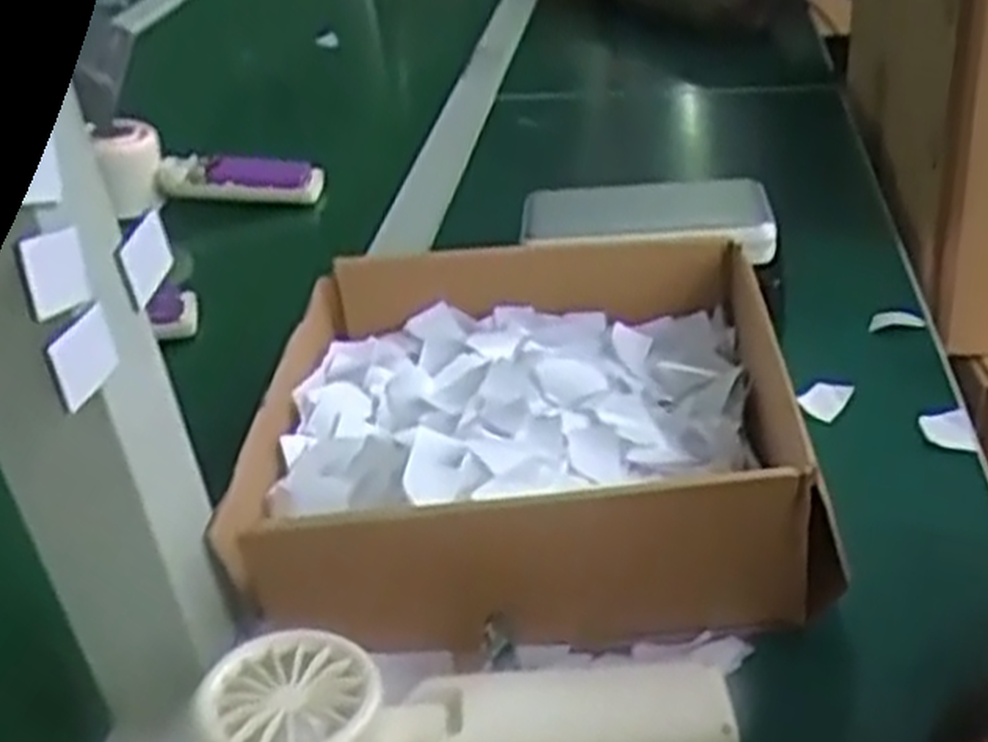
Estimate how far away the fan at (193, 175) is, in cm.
80.6
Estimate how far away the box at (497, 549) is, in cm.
49.2
